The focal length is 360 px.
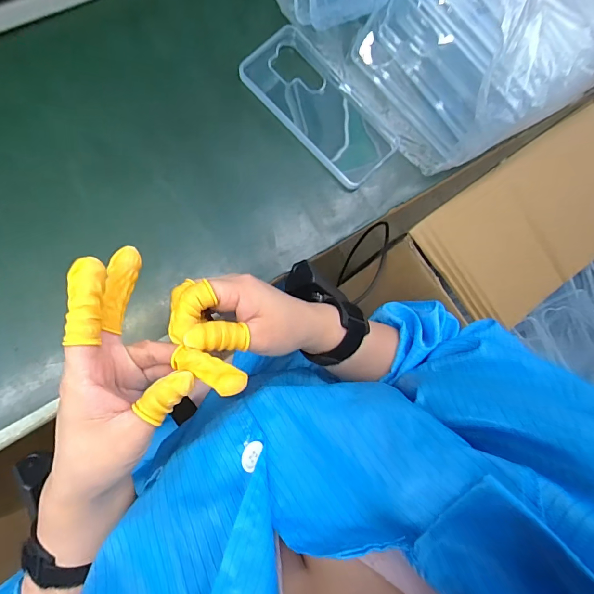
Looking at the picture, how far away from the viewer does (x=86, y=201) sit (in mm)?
342

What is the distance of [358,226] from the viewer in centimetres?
37.8

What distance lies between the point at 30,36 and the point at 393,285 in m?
0.467

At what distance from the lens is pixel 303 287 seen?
334 millimetres

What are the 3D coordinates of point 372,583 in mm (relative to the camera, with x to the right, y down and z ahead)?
(42, 157, 199)

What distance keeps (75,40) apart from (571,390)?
0.523 meters

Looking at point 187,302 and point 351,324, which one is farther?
point 351,324

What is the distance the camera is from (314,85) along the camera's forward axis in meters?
0.389

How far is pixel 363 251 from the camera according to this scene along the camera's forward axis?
601 millimetres

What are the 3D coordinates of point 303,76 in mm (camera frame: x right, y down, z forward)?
(7, -236, 389)

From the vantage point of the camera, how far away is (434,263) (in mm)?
453

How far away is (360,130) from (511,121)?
5.60 inches

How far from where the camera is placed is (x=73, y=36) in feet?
1.164

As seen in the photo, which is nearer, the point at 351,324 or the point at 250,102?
the point at 351,324

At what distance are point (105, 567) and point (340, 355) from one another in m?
0.209

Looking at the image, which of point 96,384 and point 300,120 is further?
point 300,120

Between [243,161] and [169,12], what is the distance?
173mm

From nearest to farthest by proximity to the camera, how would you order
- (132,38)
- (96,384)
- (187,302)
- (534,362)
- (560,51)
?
(96,384)
(187,302)
(534,362)
(560,51)
(132,38)

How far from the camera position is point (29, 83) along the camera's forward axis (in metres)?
0.339

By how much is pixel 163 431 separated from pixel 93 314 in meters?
0.290

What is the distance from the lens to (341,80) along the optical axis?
1.275 ft

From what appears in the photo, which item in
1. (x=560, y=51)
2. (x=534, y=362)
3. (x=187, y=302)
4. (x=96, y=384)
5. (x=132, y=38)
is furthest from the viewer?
(x=132, y=38)

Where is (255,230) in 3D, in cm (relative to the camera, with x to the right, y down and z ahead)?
(-4.1, -6.6, 36.0)
